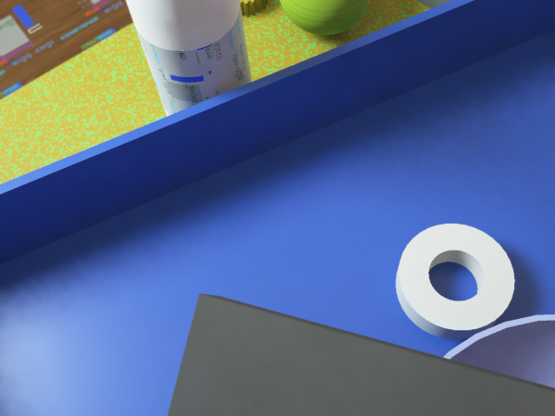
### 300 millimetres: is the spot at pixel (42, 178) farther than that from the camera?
Yes

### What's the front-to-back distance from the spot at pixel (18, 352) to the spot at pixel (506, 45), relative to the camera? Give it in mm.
About 73 millimetres further away.

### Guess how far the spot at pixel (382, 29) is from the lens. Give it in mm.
Estimated at 426 millimetres.

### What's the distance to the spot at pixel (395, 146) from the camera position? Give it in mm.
Roughly 472 millimetres.

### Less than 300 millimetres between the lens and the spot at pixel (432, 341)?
No

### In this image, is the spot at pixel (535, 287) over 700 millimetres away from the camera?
No

